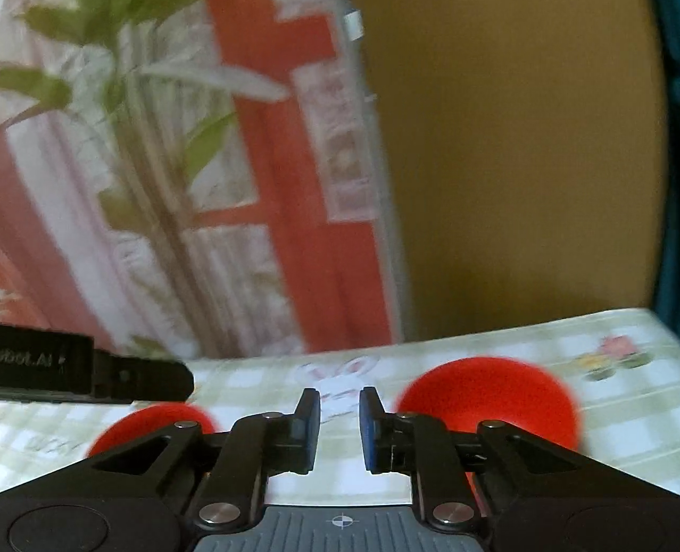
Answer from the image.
Seen from the camera, the point at (666, 261) lies at a depth of 0.33 m.
A string stretched from the point at (172, 131) to the point at (542, 24) would measure 0.36 m.
From where the picture was taken, the point at (13, 233) is about 0.40 m away.
Looking through the camera, the point at (542, 24) is about 0.27 m away.
The point at (666, 261) and the point at (40, 200) are 0.74 m apart.
The 3D distance between the point at (488, 319) and the point at (590, 86) comes to 0.27 m.
